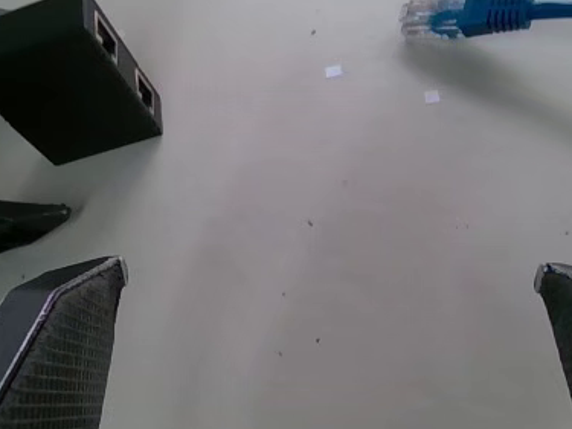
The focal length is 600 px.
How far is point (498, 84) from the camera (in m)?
0.183
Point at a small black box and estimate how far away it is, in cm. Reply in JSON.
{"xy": [49, 61], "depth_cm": 17.9}
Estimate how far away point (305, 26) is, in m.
0.216
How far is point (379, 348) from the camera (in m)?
0.158
